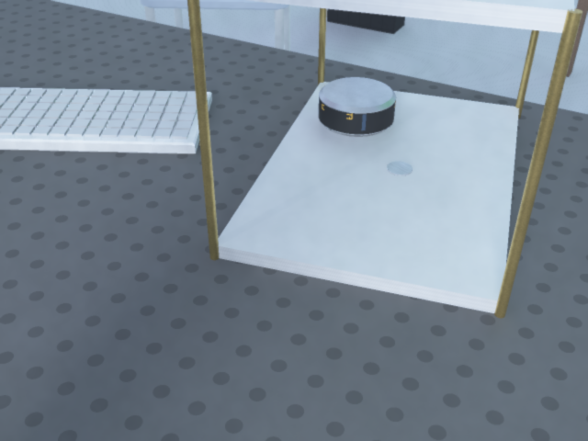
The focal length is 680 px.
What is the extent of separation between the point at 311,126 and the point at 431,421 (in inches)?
15.50

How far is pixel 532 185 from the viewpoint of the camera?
45.6 cm

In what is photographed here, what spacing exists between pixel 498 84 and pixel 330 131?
6.590 ft

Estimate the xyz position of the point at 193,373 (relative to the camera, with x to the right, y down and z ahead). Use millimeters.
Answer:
(-71, 109, 481)

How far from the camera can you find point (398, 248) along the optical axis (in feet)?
1.892

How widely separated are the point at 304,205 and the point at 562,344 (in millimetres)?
251

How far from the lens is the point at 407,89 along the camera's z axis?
0.864m

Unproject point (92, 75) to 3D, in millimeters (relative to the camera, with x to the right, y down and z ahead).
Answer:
(-266, -191, 896)

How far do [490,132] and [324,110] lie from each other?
183mm

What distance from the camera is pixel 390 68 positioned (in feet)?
8.826

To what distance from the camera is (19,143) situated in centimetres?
72.9

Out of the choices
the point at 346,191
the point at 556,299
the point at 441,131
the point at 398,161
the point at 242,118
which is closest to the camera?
the point at 556,299

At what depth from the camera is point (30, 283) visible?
55.9cm

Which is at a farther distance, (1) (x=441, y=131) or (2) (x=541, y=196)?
(1) (x=441, y=131)

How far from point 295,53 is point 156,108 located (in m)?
0.263

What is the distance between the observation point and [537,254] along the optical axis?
59.3 cm

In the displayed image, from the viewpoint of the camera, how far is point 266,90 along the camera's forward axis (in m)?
0.861

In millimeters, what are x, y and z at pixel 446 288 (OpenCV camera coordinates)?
(120, 53, 536)

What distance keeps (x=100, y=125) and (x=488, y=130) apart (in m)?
0.427

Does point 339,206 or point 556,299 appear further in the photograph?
point 339,206

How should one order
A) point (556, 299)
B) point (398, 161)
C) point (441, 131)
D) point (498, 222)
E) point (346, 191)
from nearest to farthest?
point (556, 299) < point (498, 222) < point (346, 191) < point (398, 161) < point (441, 131)

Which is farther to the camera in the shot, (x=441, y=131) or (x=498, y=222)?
(x=441, y=131)

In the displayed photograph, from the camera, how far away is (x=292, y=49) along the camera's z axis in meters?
2.850
